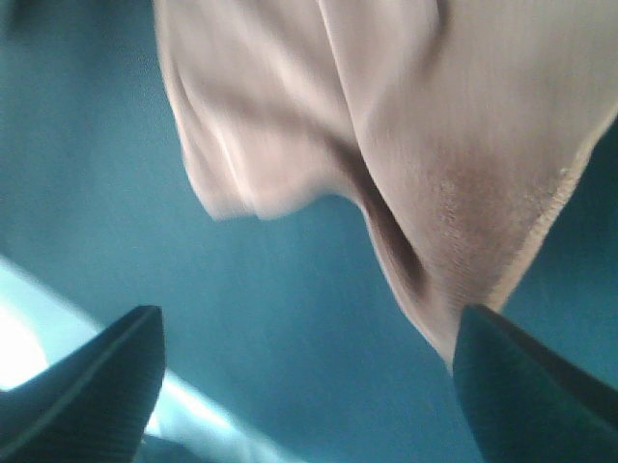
dist the towel near x=416, y=145 to pixel x=373, y=245, in inches? No need to be exact. Reply in plain English.
=> About 3 inches, straight-line.
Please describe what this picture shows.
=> A pinkish-beige cloth lies in folds on a dark teal surface, with two dark gripper fingers at the bottom of the view and a bright, pale area at the lower left.
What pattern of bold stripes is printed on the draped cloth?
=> None; the cloth is plain.
So which is further, the towel near x=416, y=145 or pixel x=264, y=242? Reply in plain English.
=> Pixel x=264, y=242.
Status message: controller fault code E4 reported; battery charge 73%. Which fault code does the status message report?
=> The status message reports fault code E4.
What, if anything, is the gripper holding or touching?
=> It does not appear to be holding anything.
